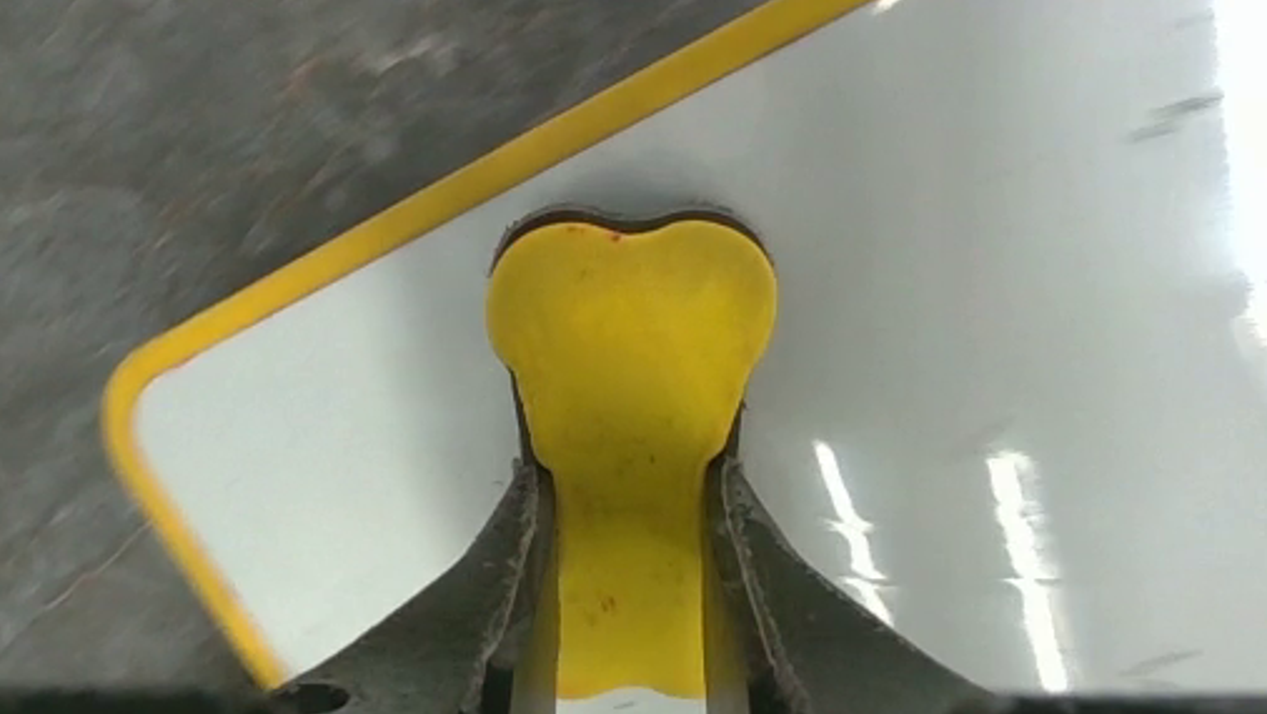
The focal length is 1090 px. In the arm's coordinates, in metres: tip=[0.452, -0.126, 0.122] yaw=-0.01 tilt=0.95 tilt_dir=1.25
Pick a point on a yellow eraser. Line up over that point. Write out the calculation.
Yellow eraser: at (632, 372)
Spot straight below the gripper: (636, 493)
Gap right in the image ≈ -0.006 m
Gap up in the image ≈ 0.016 m
Image right, in the arm's axes = (cos(yaw), sin(yaw)) = (cos(-0.01), sin(-0.01)) = (1.000, -0.010)
Image up, in the arm's axes = (-sin(yaw), cos(yaw)) = (0.010, 1.000)
Move = gap right * image right + gap up * image up = -0.006 * (1.000, -0.010) + 0.016 * (0.010, 1.000) = (-0.006, 0.016) m
Target = tip + move = (0.452, -0.126) + (-0.006, 0.016) = (0.446, -0.110) m
Distance to move = sqrt((-0.006)^2 + 0.016^2) = 0.017 m
Lined up before moving (within 0.02 m)? 0.017 < 0.02, so yes
